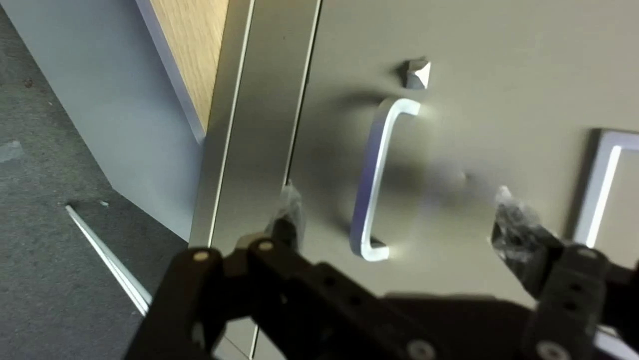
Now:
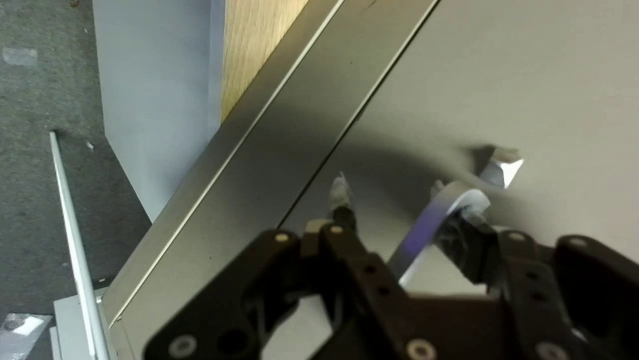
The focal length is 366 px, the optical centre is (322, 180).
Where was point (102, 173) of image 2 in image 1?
[126, 223]
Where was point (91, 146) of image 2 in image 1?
[105, 203]
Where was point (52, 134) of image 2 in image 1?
[68, 207]
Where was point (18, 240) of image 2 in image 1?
[85, 309]
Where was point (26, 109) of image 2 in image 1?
[36, 196]
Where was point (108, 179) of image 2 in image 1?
[133, 225]
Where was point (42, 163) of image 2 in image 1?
[72, 236]
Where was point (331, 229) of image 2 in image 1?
on the gripper
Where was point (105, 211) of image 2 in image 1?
[144, 253]
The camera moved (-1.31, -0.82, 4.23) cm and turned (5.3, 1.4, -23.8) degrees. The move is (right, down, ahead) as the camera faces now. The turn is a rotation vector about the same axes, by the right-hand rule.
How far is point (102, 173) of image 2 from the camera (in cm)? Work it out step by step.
Match in image 1: (126, 223)
Lens distortion: small
Without the rotation = (126, 223) rotated by (-5.3, -1.4, 23.8) degrees = (106, 171)
Parallax in x = 106 - 102 = 4 px, too small to triangulate
Estimated depth ≈ 106.9 cm
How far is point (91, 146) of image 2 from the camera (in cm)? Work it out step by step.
Match in image 1: (105, 203)
Lens distortion: small
Without the rotation = (105, 203) rotated by (-5.3, -1.4, 23.8) degrees = (96, 144)
Parallax in x = 96 - 91 = 5 px, too small to triangulate
Estimated depth ≈ 102.2 cm
